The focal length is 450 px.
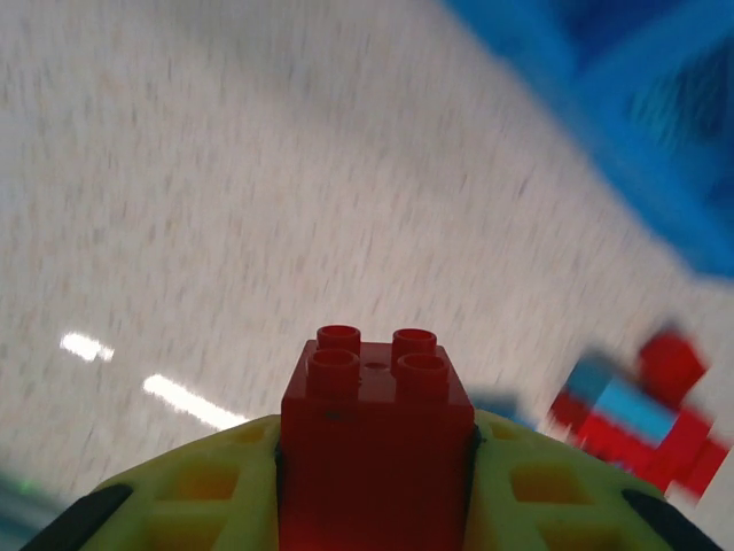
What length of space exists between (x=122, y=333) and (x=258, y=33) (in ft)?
0.58

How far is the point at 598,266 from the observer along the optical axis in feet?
0.99

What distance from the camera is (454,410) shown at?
0.239ft

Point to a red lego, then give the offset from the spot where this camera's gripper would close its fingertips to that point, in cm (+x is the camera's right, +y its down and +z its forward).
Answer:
[377, 420], offset (0.1, -1.1, -2.0)

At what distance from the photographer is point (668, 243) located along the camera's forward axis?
0.28 meters

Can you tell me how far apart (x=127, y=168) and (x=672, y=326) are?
37.2 centimetres

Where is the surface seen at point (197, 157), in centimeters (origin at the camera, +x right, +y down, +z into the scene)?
(-9.1, -6.3, 23.8)

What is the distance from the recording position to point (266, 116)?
0.797 ft

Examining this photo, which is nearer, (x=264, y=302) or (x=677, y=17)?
(x=677, y=17)

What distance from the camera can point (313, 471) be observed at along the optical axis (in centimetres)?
7.3

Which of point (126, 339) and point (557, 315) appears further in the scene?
point (557, 315)

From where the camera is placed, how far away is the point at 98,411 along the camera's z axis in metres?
0.24

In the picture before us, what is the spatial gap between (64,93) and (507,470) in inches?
10.23

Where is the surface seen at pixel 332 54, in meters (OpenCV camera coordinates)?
(-0.019, -0.122, 0.246)

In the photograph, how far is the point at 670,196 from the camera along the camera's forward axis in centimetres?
24.4

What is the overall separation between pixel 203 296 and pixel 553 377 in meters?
0.23

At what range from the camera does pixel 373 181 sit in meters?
0.26

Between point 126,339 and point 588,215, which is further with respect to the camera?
point 588,215
